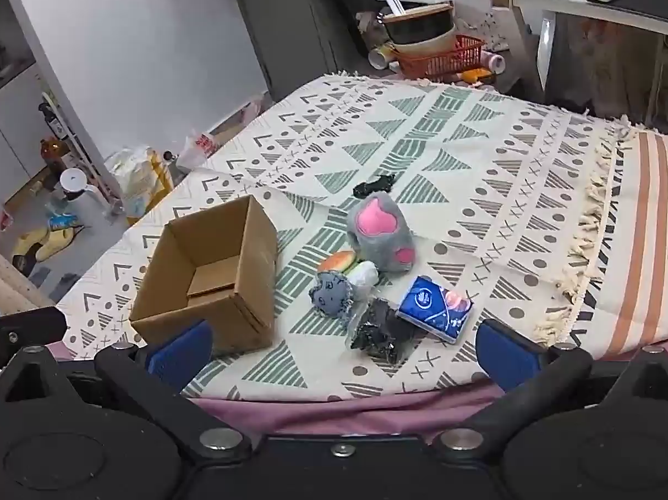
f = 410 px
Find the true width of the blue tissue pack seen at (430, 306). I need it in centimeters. 7.2 cm
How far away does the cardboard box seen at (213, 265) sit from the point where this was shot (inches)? 24.9 in
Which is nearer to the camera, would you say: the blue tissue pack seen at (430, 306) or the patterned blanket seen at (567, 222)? the blue tissue pack
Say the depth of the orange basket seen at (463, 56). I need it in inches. 34.2 in
